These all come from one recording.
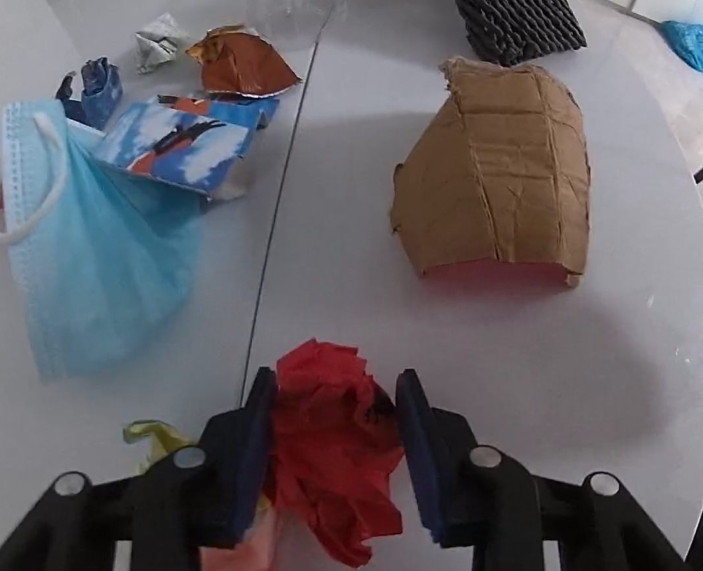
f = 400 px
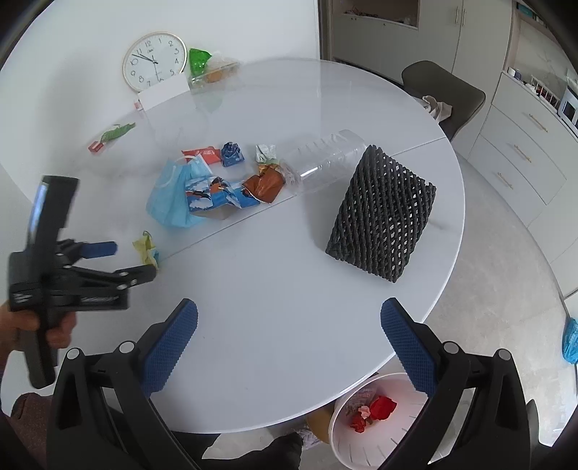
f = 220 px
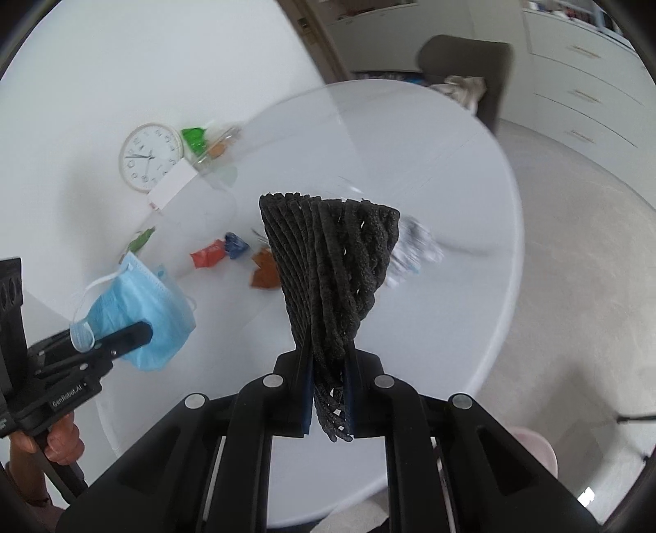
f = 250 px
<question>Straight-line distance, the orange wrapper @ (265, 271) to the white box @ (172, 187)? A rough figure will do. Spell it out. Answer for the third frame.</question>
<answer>Sixty-eight centimetres</answer>
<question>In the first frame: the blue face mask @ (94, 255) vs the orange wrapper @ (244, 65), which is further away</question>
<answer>The orange wrapper</answer>
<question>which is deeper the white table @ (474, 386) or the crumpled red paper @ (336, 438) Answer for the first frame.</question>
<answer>The white table</answer>
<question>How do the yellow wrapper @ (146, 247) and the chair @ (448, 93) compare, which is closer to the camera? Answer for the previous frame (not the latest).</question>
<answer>The yellow wrapper</answer>
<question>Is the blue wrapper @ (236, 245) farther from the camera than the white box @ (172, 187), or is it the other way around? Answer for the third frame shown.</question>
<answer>The white box</answer>
